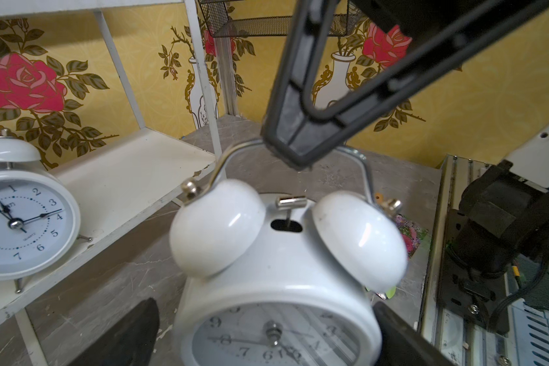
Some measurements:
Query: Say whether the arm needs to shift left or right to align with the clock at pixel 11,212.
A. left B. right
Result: A.
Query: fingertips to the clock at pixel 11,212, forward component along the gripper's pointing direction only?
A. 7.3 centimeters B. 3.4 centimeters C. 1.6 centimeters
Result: A.
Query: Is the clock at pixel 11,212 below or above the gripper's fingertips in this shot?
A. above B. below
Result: A.
